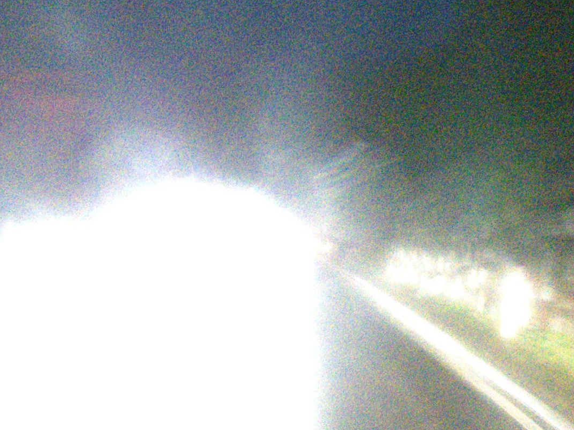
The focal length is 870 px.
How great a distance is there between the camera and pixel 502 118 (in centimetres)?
2744

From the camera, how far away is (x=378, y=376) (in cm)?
934

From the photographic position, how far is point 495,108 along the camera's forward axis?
30.2 meters

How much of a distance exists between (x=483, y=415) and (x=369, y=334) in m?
5.95

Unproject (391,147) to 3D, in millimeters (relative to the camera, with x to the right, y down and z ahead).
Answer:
(7562, -4600, 62380)

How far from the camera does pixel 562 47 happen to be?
76.0 feet

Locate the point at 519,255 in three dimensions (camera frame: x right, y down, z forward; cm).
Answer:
(313, 52, 1150)

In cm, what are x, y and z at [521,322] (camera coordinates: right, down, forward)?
(341, 149, 1243)

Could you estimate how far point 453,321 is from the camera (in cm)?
1378

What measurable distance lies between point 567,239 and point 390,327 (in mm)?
4005

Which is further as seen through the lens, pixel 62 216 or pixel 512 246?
pixel 62 216

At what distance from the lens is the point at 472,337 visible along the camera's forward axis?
39.3 feet

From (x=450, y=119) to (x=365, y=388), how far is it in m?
40.8

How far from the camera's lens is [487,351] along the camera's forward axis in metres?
10.6

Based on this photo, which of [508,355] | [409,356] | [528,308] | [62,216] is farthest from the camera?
[62,216]

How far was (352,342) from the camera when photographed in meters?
12.2

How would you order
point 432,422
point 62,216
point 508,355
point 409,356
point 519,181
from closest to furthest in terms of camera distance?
point 432,422
point 508,355
point 409,356
point 519,181
point 62,216

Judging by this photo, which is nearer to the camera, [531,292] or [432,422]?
[432,422]

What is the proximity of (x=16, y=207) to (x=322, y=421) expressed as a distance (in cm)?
1597

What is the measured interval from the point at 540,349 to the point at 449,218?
1054 centimetres

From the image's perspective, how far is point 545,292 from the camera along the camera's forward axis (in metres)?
11.4

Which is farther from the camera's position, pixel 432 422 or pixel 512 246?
pixel 512 246

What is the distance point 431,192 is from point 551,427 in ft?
55.6
